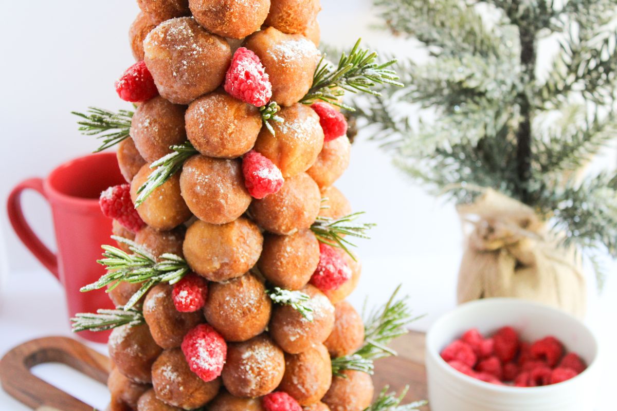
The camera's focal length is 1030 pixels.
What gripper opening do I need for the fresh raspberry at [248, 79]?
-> 18 millimetres
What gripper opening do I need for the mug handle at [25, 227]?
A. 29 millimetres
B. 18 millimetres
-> A
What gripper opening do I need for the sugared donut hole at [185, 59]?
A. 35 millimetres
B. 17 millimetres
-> A
